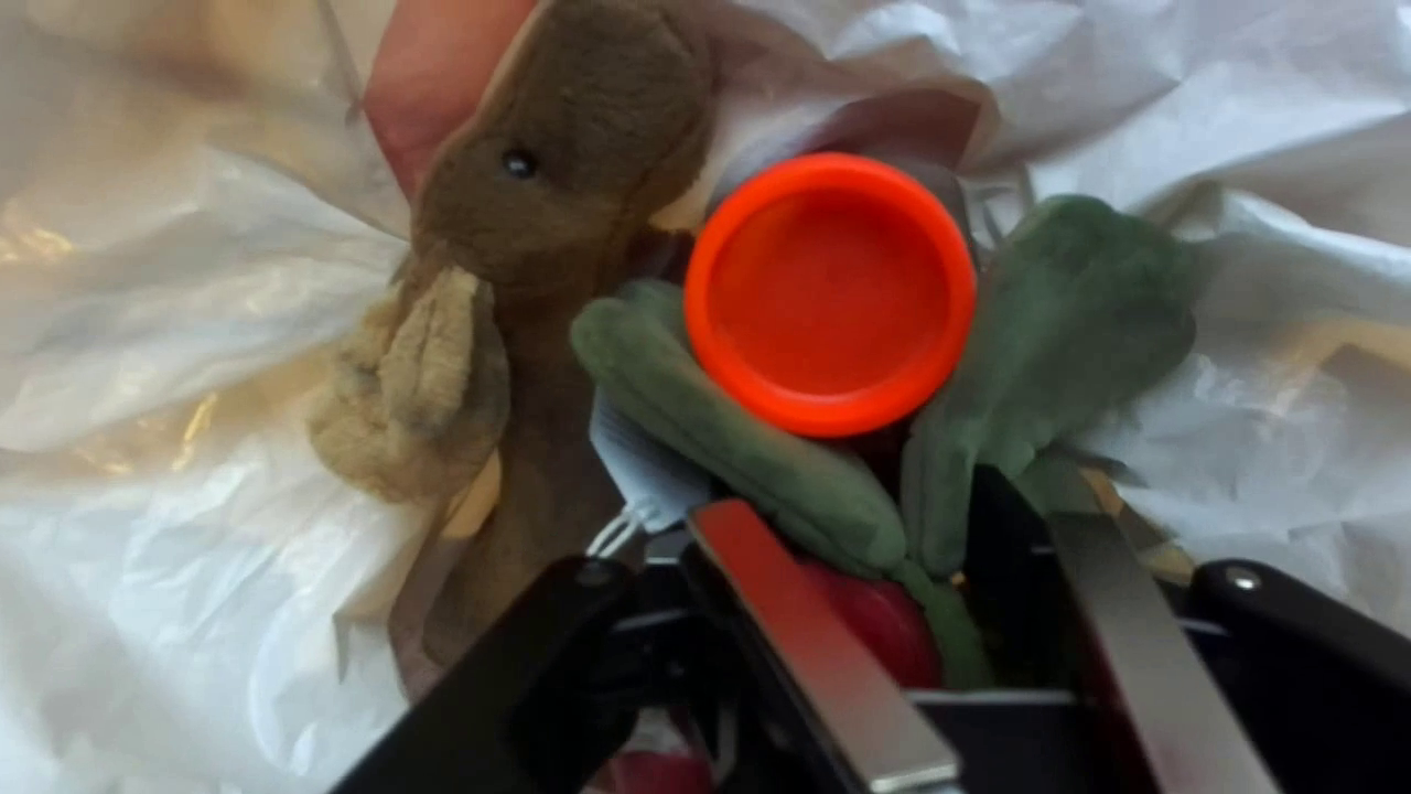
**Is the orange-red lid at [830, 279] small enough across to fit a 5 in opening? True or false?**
True.

